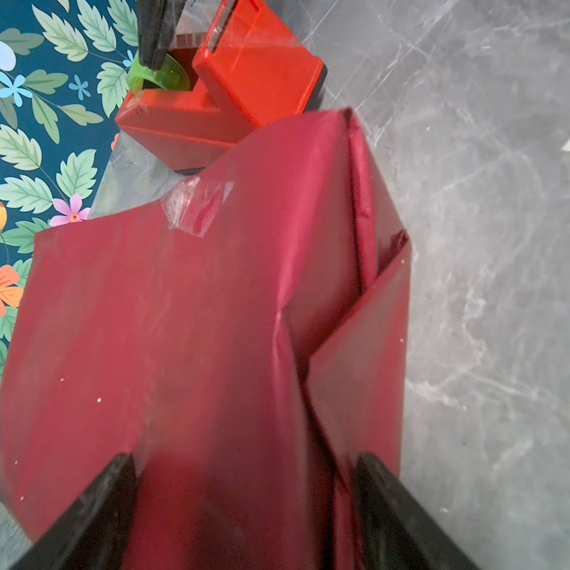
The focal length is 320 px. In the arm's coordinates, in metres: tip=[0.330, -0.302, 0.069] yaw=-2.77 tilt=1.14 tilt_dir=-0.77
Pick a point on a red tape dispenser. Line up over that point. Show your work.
Red tape dispenser: pixel (254, 74)
Going straight down, the gripper lands at: (246, 474)
Error right in the image ≈ 0.010 m
Error up in the image ≈ 0.178 m
Image right, in the arm's axes = (cos(yaw), sin(yaw)) = (cos(-2.77), sin(-2.77)) = (-0.932, -0.363)
Image up, in the arm's axes = (-sin(yaw), cos(yaw)) = (0.363, -0.932)
Move = error right × image right + error up × image up = 0.010 × (-0.932, -0.363) + 0.178 × (0.363, -0.932) = (0.055, -0.170) m
Target = tip + move = (0.330, -0.302) + (0.055, -0.170) = (0.385, -0.472) m
Length of the move = √(0.055² + (-0.170)²) = 0.179 m
Lined up already (within 0.02 m)? 0.179 ≥ 0.02, so no
